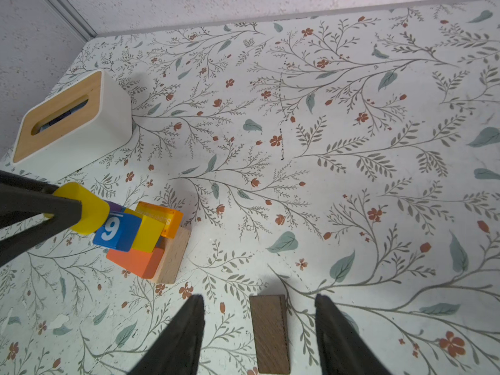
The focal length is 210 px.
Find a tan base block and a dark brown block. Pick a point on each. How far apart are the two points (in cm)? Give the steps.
Tan base block: pixel (173, 245), depth ≈ 23.9 cm
Dark brown block: pixel (268, 307), depth ≈ 19.1 cm
Offset in the image plane ≈ 11.2 cm
Depth offset = 23.9 − 19.1 = 4.8 cm
Straight-line distance = √(offset in the image plane² + depth offset²) = √(11.2² + 4.8²) = 12.2 cm
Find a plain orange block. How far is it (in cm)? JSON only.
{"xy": [139, 261], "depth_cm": 22.0}
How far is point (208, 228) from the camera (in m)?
0.263
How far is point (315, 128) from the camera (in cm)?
27.3
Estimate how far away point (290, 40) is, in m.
0.349
